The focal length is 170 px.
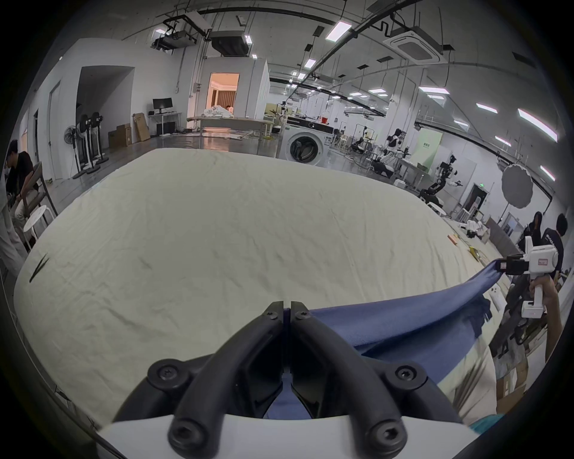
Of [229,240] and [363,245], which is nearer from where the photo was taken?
[229,240]

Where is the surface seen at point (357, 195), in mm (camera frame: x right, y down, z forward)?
(321, -156, 723)

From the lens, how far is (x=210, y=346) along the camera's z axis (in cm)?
17.9

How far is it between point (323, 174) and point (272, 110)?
734.9cm

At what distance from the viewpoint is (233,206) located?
1.456ft

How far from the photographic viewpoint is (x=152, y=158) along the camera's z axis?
640 millimetres

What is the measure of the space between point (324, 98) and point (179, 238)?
8424mm

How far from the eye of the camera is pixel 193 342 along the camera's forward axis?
17.5 centimetres

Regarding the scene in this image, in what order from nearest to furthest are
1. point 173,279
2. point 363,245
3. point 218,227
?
point 173,279
point 218,227
point 363,245

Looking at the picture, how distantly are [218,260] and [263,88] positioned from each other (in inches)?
299.06

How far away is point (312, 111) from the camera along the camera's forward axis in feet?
20.89

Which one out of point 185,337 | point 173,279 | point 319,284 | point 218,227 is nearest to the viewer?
point 185,337

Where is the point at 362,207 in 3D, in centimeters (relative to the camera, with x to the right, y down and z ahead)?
(29.6, -8.7, 62.4)

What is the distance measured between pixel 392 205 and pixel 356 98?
8358 mm

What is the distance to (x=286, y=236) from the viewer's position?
1.287ft

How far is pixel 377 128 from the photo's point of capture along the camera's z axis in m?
6.35

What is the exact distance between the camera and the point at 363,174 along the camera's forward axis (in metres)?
3.88

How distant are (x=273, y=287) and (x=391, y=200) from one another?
84.1cm

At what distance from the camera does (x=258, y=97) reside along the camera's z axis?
5.08 metres

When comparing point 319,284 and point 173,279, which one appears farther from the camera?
point 319,284

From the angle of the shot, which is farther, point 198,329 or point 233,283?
point 233,283

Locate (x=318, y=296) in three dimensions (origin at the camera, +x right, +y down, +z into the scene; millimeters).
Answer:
(56, 119, 286)

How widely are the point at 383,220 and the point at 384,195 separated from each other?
371 millimetres
